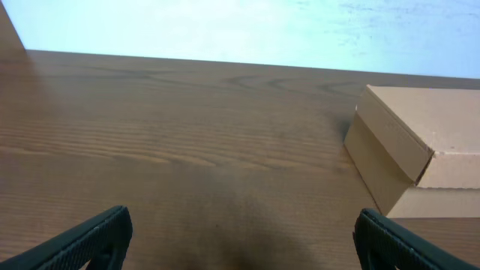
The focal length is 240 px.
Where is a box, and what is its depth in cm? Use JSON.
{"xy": [412, 139], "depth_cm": 22.9}
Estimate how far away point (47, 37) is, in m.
0.578
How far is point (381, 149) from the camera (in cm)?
28.0
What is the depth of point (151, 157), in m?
0.332
